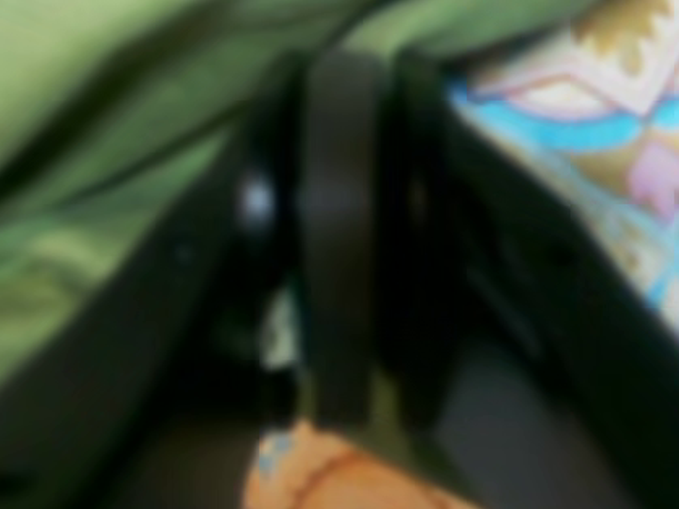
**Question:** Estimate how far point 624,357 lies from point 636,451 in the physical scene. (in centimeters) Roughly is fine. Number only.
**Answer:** 1

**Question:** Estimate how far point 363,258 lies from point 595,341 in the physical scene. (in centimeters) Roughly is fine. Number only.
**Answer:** 3

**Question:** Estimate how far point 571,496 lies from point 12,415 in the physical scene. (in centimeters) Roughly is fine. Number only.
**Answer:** 4

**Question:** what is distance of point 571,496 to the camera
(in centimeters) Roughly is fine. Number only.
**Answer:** 7

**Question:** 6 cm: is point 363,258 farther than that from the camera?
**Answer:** yes

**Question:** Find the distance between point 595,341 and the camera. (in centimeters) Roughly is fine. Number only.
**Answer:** 7

